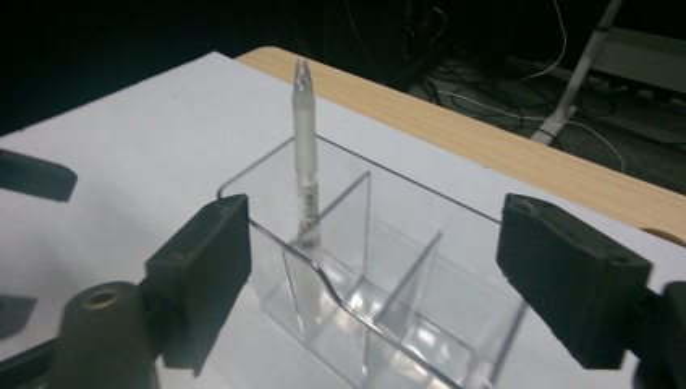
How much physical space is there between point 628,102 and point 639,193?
63.66 inches

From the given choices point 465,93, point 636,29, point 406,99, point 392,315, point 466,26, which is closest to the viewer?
point 392,315

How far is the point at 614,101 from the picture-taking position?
60.81 inches

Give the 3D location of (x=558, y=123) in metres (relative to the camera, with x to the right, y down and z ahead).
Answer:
(0.868, -0.280, 1.401)

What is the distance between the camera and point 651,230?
0.288 meters

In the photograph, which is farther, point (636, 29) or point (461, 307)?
point (636, 29)

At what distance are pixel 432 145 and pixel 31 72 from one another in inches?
30.70

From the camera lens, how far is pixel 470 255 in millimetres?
162

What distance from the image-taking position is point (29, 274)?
0.245 meters

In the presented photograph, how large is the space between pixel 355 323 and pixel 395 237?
0.066m

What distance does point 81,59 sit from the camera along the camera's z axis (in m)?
0.741

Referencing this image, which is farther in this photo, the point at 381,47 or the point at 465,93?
the point at 465,93

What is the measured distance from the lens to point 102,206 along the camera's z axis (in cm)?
29.1

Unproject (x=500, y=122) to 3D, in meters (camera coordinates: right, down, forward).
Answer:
(0.659, -0.298, 1.460)

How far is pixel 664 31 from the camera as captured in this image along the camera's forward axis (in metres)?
1.244

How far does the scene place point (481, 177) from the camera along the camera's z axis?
0.308 meters

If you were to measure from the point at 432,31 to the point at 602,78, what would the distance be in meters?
0.825
